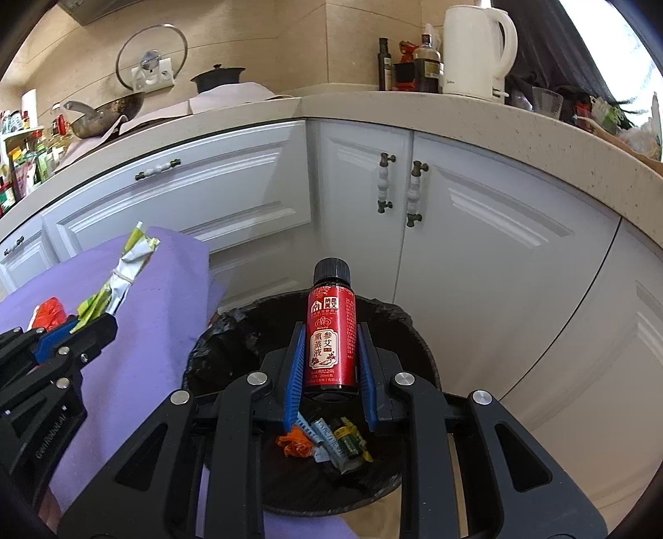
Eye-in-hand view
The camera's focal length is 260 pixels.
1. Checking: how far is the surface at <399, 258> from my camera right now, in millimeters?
About 512 millimeters
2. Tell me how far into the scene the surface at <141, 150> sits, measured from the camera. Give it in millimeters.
About 434 millimeters
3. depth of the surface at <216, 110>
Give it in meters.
About 0.485 meters
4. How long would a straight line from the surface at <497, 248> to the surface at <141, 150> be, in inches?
About 29.2 inches
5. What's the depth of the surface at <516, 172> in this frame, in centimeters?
About 23.5 centimeters
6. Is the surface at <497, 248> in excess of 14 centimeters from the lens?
Yes
